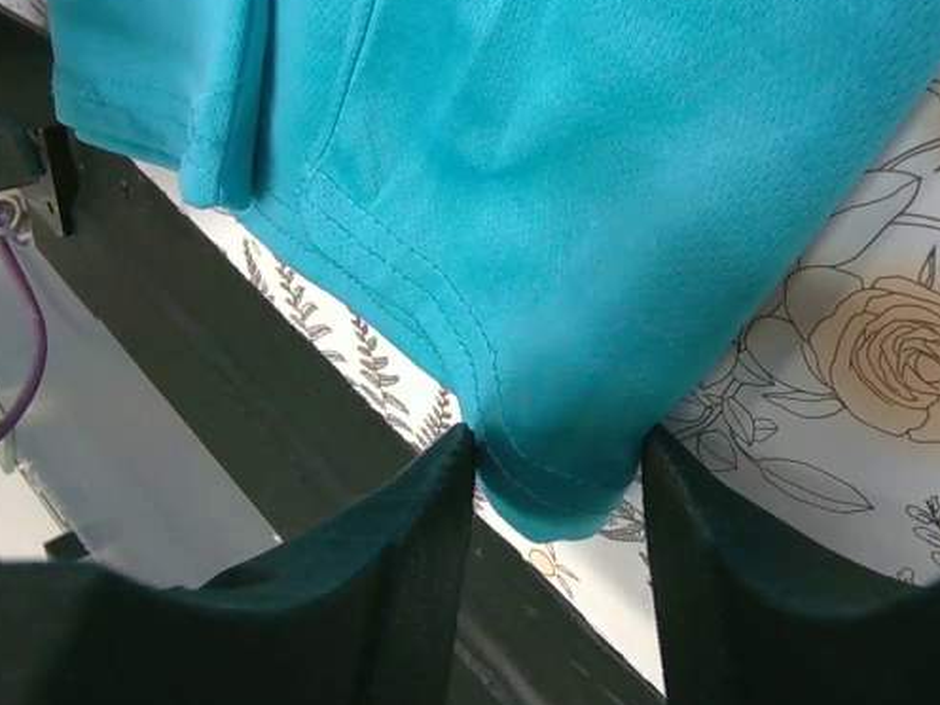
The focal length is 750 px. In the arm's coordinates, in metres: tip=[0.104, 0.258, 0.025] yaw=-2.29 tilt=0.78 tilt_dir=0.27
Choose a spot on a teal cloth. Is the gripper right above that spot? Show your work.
Teal cloth: at (548, 122)
Where the gripper would land: (556, 439)
Gap right in the image ≈ -0.006 m
Gap up in the image ≈ 0.060 m
Image right, in the arm's axes = (cos(yaw), sin(yaw)) = (cos(-2.29), sin(-2.29)) = (-0.659, -0.752)
Image up, in the arm's axes = (-sin(yaw), cos(yaw)) = (0.752, -0.659)
Move = gap right × image right + gap up × image up = -0.006 × (-0.659, -0.752) + 0.060 × (0.752, -0.659) = (0.049, -0.035) m
Target = tip + move = (0.104, 0.258) + (0.049, -0.035) = (0.153, 0.223) m
Length of the move = √(0.049² + (-0.035)²) = 0.060 m
Lined up (within 0.02 m)? 0.060 ≥ 0.02, so no
